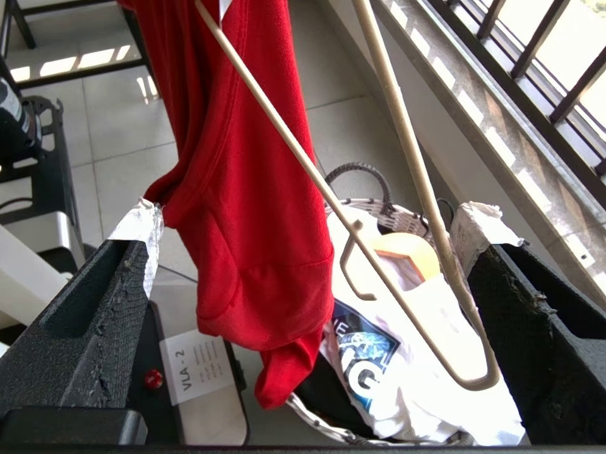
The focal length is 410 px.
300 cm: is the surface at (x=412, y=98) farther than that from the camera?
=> Nope.
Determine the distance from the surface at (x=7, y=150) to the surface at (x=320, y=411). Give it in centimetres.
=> Approximately 56.6 cm.
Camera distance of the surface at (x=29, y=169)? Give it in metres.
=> Approximately 0.544 m.
